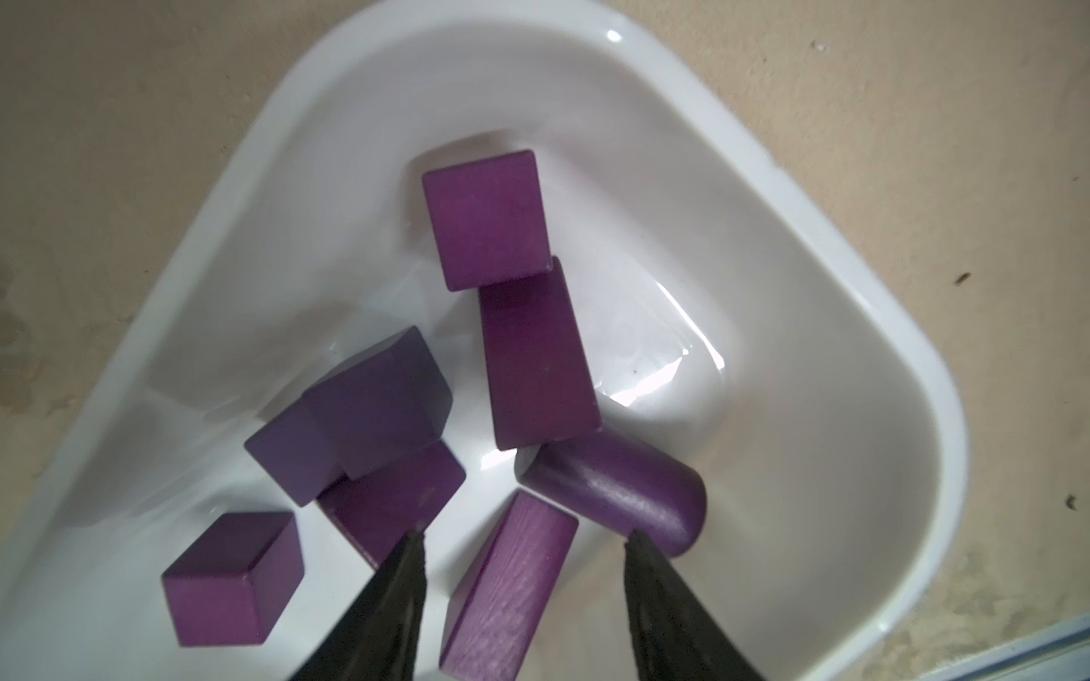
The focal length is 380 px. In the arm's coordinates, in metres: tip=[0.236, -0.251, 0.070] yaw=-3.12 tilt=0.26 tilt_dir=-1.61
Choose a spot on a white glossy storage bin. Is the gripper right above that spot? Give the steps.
White glossy storage bin: pixel (713, 348)
Spot straight below the gripper: (525, 482)
Gap right in the picture ~ 0.069 m
Gap up in the picture ~ 0.035 m
Picture right, in the arm's axes = (cos(yaw), sin(yaw)) = (cos(-3.12), sin(-3.12)) = (-1.000, -0.022)
Picture up, in the arm's axes = (-sin(yaw), cos(yaw)) = (0.022, -1.000)
Move = gap right * picture right + gap up * picture up = 0.069 * (-1.000, -0.022) + 0.035 * (0.022, -1.000) = (-0.068, -0.037) m
Goal = tip + move = (0.236, -0.251) + (-0.068, -0.037) = (0.168, -0.288) m
Length of the move = sqrt((-0.068)**2 + (-0.037)**2) = 0.077 m
Lined up (within 0.02 m)? 0.077 >= 0.02, so no
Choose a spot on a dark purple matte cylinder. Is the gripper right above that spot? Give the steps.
Dark purple matte cylinder: pixel (603, 474)
Spot straight below the gripper: (525, 482)
Gap right in the picture ~ 0.025 m
Gap up in the picture ~ 0.003 m
Picture right, in the arm's axes = (cos(yaw), sin(yaw)) = (cos(-3.12), sin(-3.12)) = (-1.000, -0.022)
Picture up, in the arm's axes = (-sin(yaw), cos(yaw)) = (0.022, -1.000)
Move = gap right * picture right + gap up * picture up = 0.025 * (-1.000, -0.022) + 0.003 * (0.022, -1.000) = (-0.025, -0.004) m
Goal = tip + move = (0.236, -0.251) + (-0.025, -0.004) = (0.211, -0.255) m
Length of the move = sqrt((-0.025)**2 + (-0.004)**2) = 0.025 m
Lined up (within 0.02 m)? 0.025 >= 0.02, so no
